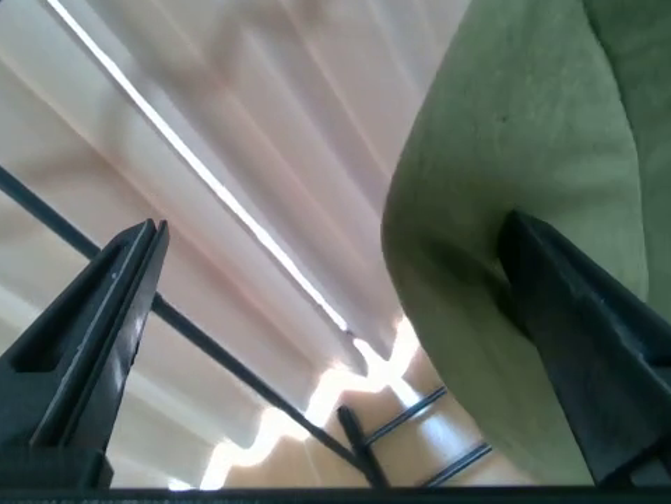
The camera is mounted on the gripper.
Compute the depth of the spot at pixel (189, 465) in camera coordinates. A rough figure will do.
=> ~121 cm.
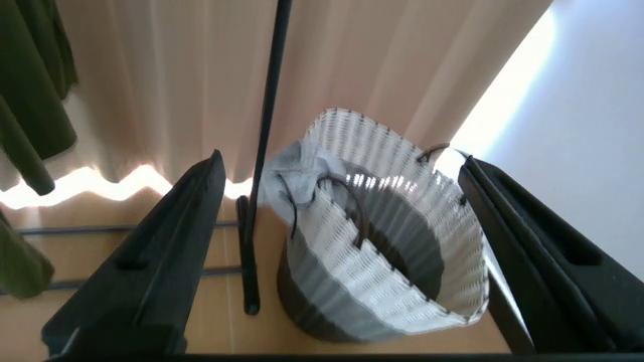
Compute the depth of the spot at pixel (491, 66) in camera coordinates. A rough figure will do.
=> ~99 cm.
